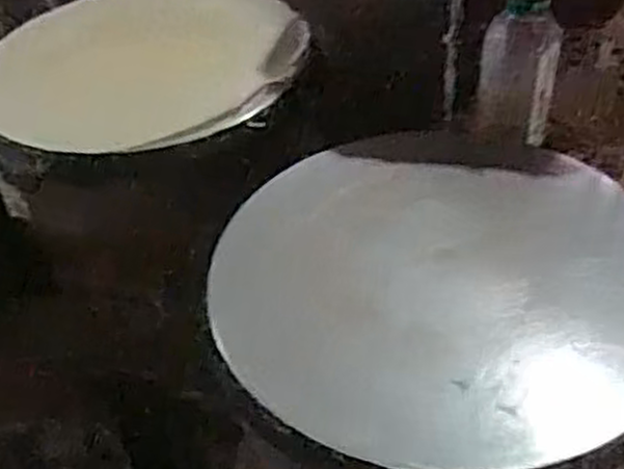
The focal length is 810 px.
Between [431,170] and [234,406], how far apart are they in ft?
1.644

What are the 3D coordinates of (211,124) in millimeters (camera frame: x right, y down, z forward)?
(-106, -116, 855)

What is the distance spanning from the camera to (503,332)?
0.600 meters

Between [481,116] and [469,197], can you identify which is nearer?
[469,197]

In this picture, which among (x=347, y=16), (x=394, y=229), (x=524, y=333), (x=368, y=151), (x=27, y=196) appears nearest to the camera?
(x=524, y=333)

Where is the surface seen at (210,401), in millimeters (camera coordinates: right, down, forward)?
(-139, 229, 1105)

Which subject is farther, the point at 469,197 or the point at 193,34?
the point at 193,34

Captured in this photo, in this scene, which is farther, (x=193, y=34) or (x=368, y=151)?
(x=193, y=34)

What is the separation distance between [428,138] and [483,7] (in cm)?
20.0

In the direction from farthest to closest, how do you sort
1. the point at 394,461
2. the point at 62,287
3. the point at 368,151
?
the point at 62,287 → the point at 368,151 → the point at 394,461

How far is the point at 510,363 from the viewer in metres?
0.579

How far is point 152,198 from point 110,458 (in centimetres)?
46.2

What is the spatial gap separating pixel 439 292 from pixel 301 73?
347 millimetres

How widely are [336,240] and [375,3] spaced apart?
0.594 m

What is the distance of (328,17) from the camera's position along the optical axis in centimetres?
121.8

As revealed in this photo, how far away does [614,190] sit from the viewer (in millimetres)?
723

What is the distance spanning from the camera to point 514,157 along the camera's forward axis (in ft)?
2.497

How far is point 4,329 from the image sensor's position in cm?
108.9

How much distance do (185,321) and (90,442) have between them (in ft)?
0.888

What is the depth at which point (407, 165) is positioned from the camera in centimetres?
77.2

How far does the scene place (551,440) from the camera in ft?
1.748

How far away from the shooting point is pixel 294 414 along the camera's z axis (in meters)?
0.567

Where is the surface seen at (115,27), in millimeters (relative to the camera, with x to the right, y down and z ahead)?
(-250, -264, 1042)
